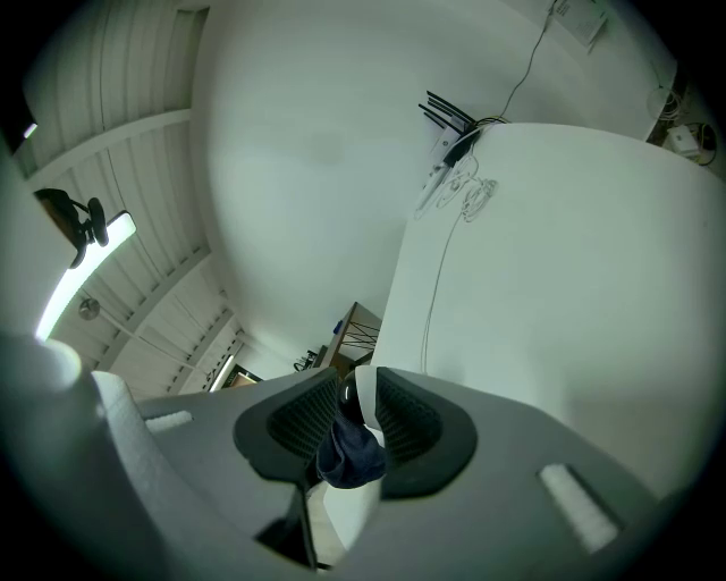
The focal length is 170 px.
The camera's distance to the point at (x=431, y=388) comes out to 0.070 metres.
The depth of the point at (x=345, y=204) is 0.981 metres.
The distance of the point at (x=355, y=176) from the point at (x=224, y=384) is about 5.414 metres.
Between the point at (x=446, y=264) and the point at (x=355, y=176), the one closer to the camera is the point at (x=446, y=264).
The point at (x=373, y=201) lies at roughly 0.925 metres from the camera.
